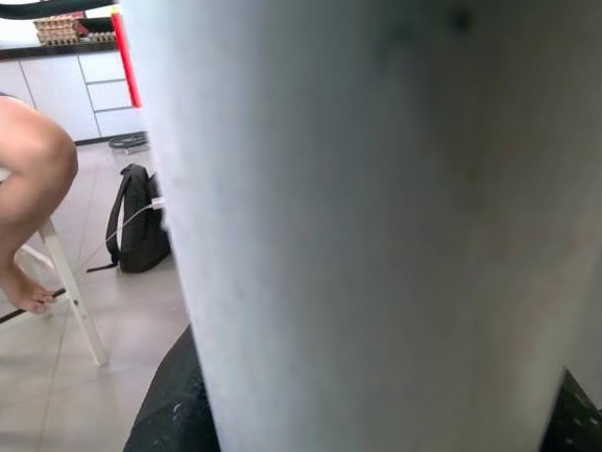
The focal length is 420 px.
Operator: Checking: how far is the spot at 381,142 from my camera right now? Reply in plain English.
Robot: From the lens, the spot at 381,142 is about 4.7 cm away.
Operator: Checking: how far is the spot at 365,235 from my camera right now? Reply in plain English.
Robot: From the lens, the spot at 365,235 is about 5.1 cm away.
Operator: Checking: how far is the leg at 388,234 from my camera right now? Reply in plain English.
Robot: From the lens, the leg at 388,234 is about 5.1 cm away.
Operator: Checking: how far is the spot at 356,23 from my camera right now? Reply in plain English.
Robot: From the lens, the spot at 356,23 is about 4.7 cm away.
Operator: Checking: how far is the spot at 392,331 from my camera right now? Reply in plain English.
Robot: From the lens, the spot at 392,331 is about 5.5 cm away.
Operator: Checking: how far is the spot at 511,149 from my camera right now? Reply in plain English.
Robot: From the lens, the spot at 511,149 is about 4.8 cm away.
